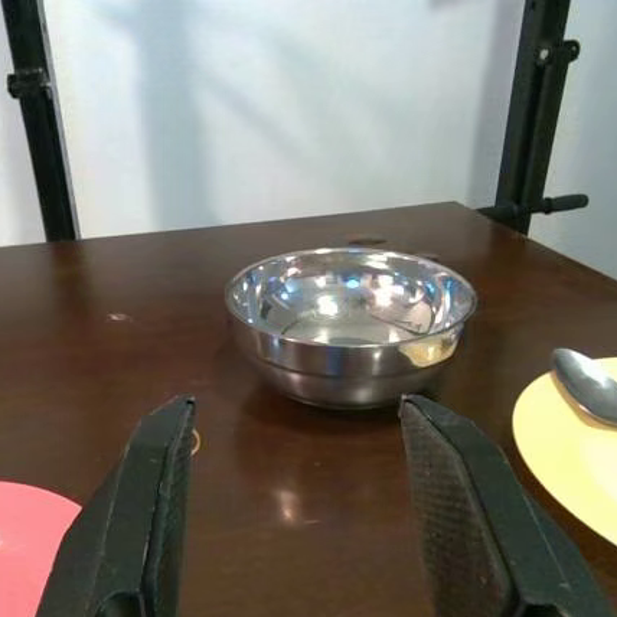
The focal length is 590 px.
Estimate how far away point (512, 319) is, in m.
0.46
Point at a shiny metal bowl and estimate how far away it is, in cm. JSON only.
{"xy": [352, 322], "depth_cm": 41.5}
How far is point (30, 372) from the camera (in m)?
0.44
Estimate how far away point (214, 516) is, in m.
0.30
